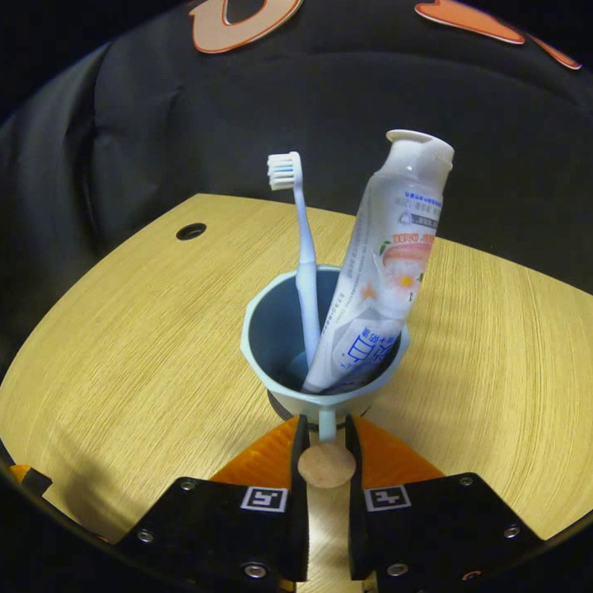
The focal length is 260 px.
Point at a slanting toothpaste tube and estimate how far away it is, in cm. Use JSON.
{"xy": [394, 231], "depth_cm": 9.5}
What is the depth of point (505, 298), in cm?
27.7
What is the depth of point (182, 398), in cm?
20.7
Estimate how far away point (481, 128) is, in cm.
18.9
